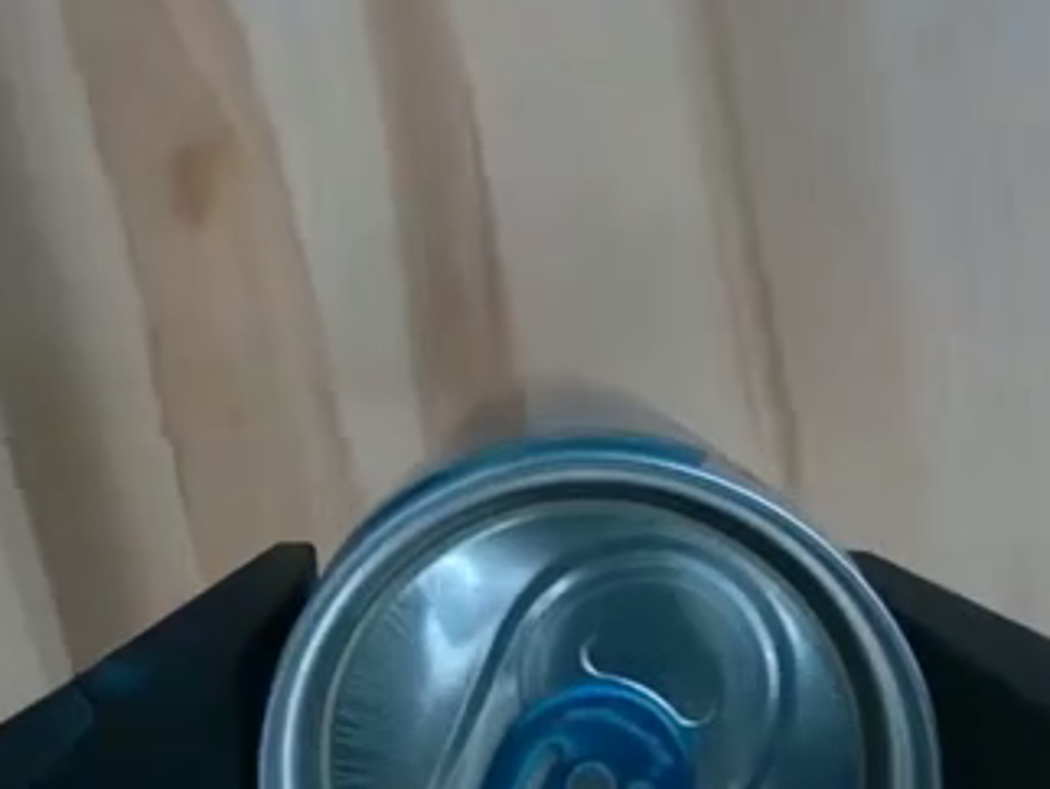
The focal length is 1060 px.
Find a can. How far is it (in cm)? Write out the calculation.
Location: (601, 738)
Edge pixels: (272, 700), (927, 700)
Size in the image = 927 - 272 = 655 px
True size ~ 5.2 cm
Depth = focal length * true size / size in the image = 1060 * 5.2 / 655 = 8.4 cm
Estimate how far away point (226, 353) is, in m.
0.249
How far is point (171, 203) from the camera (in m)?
0.243
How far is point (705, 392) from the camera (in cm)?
23.9
